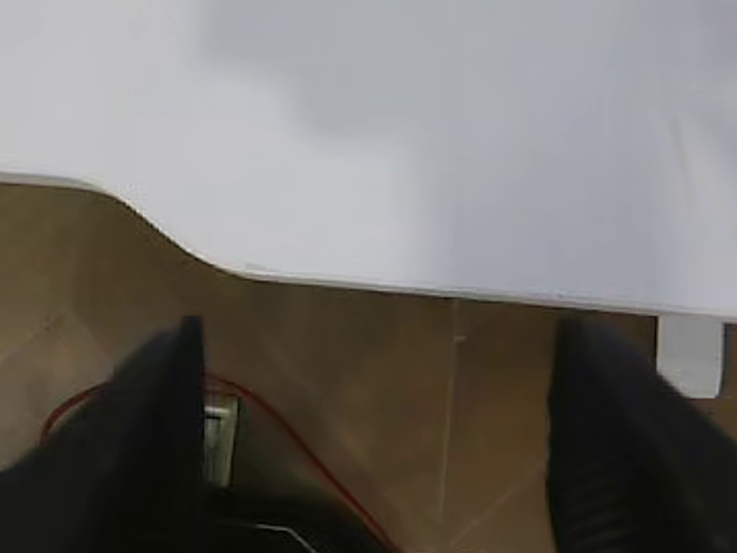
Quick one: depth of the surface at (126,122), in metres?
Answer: 0.319
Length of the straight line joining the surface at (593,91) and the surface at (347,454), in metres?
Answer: 0.865
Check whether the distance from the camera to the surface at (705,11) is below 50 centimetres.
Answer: Yes.
